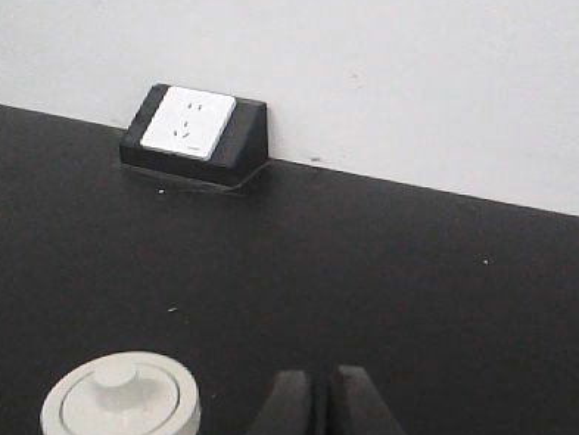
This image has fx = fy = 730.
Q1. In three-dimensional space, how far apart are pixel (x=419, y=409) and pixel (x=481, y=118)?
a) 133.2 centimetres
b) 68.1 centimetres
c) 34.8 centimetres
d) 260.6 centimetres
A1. c

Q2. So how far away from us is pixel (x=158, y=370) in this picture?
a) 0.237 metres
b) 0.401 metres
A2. b

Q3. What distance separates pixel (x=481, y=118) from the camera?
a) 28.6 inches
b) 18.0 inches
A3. a

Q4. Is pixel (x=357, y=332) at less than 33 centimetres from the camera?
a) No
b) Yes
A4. a

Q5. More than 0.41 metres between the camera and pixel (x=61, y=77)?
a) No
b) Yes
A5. b

